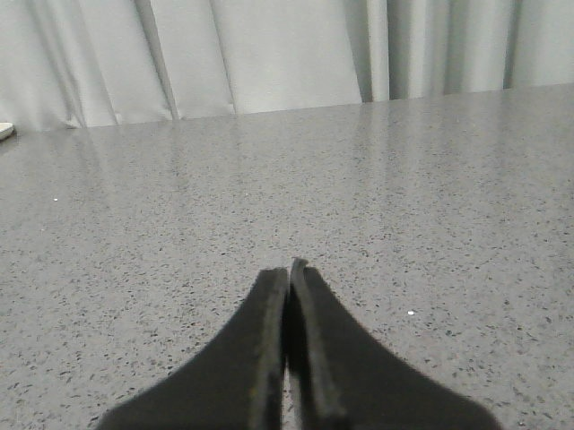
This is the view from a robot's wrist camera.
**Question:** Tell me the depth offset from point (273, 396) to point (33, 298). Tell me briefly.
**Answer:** Around 20.2 centimetres deeper.

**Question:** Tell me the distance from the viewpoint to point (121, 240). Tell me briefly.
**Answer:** Roughly 33.8 centimetres.

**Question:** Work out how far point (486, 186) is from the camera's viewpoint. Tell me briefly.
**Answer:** About 36.6 centimetres from the camera.

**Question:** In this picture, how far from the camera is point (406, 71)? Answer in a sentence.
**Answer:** It's roughly 65.3 centimetres from the lens.

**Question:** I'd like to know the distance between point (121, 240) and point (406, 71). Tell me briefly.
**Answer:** Roughly 48.9 centimetres.

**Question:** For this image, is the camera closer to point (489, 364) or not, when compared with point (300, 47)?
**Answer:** Yes.

